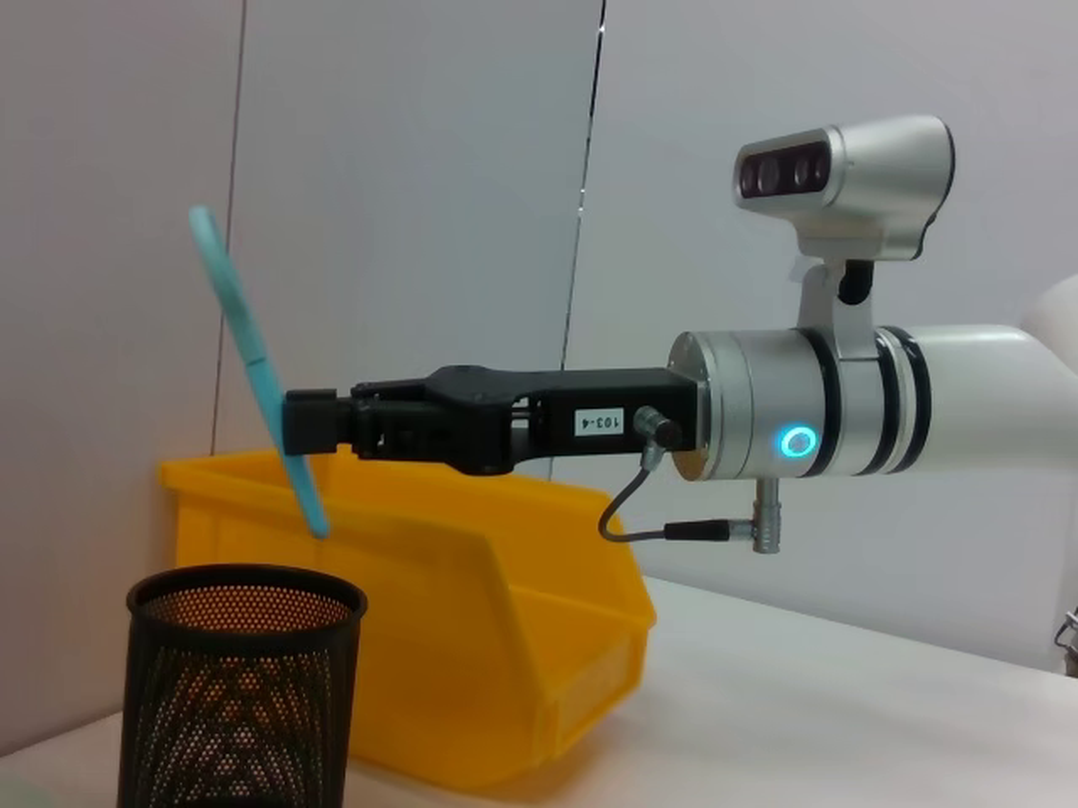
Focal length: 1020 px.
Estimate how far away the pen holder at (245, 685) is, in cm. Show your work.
Actual size ≈ 7.6 cm
Opposite edges: (126, 682), (355, 694)
Size in the image = √((355 − 126)² + (694 − 682)²) = 229 px
Distance = focal length × actual size / size in the image = 1020 × 7.6 / 229 = 33.9 cm
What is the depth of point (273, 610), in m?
0.401
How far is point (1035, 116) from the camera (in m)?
0.743
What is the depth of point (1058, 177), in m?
0.738
